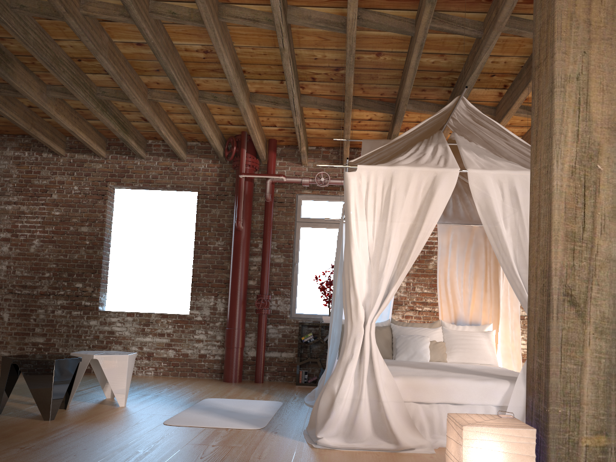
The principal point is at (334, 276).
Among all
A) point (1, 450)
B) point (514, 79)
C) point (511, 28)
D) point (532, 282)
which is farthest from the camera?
point (514, 79)

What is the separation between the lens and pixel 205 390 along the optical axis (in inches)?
247

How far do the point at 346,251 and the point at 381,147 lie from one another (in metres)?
0.87

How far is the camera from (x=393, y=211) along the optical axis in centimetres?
400

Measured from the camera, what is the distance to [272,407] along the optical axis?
5.28 metres

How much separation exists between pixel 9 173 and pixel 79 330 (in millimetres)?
2519

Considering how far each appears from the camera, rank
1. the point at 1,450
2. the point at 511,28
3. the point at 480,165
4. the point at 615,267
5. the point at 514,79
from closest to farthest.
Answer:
the point at 615,267, the point at 1,450, the point at 480,165, the point at 511,28, the point at 514,79

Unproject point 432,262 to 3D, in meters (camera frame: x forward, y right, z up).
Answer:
(7.52, 1.38, 0.20)

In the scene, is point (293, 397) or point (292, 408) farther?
point (293, 397)

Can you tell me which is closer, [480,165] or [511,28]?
[480,165]

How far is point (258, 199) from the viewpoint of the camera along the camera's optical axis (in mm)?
7608

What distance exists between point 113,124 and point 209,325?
2901 millimetres

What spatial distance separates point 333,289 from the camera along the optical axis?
237 inches

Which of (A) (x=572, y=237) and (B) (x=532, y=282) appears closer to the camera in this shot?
(A) (x=572, y=237)

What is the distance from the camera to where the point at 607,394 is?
224 centimetres

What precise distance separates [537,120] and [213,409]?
3838mm

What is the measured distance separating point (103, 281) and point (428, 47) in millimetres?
5433

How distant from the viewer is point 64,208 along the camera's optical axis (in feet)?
25.0

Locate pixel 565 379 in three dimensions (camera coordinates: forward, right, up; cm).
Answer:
(224, 98, -43)

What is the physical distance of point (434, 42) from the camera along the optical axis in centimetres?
493

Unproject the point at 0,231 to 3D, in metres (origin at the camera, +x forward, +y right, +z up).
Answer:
(7.61, -4.79, 0.65)

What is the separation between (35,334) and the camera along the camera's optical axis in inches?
295

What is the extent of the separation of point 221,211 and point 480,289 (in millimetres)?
3764
